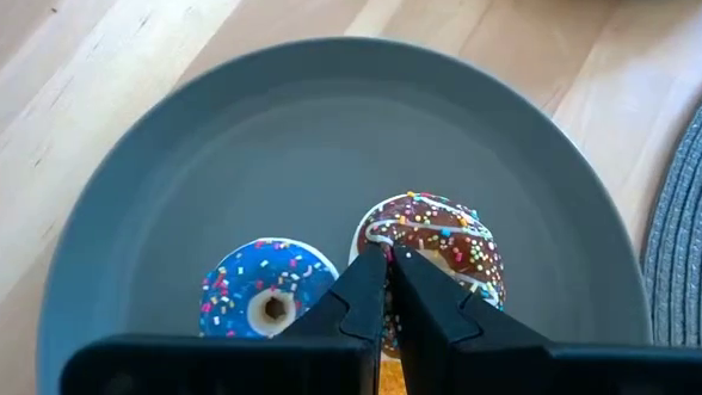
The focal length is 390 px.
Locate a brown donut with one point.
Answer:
(443, 242)

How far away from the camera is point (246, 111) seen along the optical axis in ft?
0.491

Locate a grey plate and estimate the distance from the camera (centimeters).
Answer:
(197, 167), 14.5 centimeters

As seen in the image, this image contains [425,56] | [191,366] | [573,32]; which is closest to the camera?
[191,366]

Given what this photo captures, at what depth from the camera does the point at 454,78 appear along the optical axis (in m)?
0.144

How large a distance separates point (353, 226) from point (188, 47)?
0.103 metres

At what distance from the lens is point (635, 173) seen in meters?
0.156

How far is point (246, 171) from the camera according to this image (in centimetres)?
14.7

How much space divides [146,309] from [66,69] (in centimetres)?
10.6

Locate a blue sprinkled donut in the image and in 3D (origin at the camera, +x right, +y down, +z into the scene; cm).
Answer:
[266,290], at (-2.7, 3.0, 12.3)

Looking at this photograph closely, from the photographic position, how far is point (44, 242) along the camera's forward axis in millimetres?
143

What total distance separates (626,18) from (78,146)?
23.7 cm

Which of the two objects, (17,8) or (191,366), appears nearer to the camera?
(191,366)

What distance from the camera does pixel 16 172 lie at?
0.148 metres

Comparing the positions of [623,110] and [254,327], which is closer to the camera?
[254,327]

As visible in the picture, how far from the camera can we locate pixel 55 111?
153mm

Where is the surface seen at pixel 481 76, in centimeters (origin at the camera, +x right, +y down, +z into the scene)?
(4.7, -4.4, 14.0)

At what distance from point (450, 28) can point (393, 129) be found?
0.055 m

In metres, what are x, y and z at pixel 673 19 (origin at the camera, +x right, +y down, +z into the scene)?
(0.141, -0.078, 0.170)

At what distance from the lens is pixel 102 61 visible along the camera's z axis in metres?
0.158
